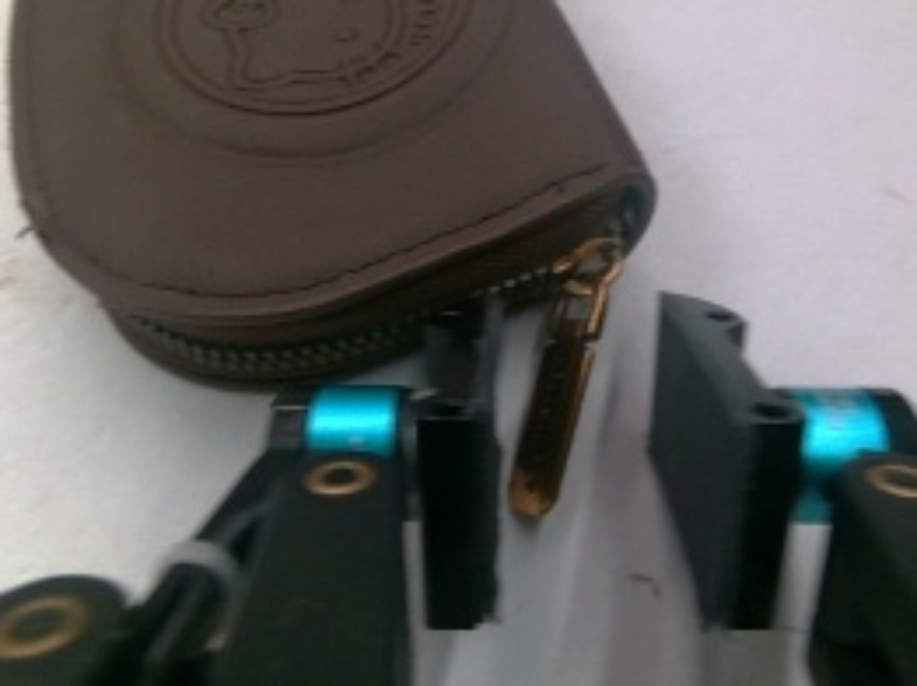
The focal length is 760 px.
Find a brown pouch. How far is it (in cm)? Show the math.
Position in the image: (323, 141)
Opposite edges: (15, 159), (638, 159)
Size in pixels = 638 - 15 = 623 px
Actual size: about 8.8 cm
Distance from the camera = focal length * actual size / size in pixels = 760 * 8.8 / 623 = 10.7 cm
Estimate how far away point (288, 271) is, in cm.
9.7
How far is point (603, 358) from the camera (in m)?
0.119
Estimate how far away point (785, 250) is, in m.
0.128
